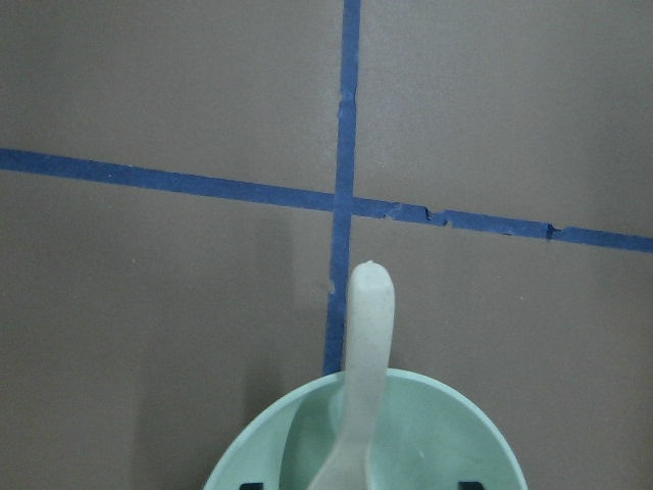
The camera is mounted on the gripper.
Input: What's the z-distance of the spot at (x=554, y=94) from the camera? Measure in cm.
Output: 29.2
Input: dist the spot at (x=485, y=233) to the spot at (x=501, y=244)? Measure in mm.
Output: 12
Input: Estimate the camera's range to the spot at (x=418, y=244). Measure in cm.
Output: 25.3
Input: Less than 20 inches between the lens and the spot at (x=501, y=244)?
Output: yes
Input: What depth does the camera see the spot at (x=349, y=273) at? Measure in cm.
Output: 24.2
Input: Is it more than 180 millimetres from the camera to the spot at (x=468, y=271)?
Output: yes
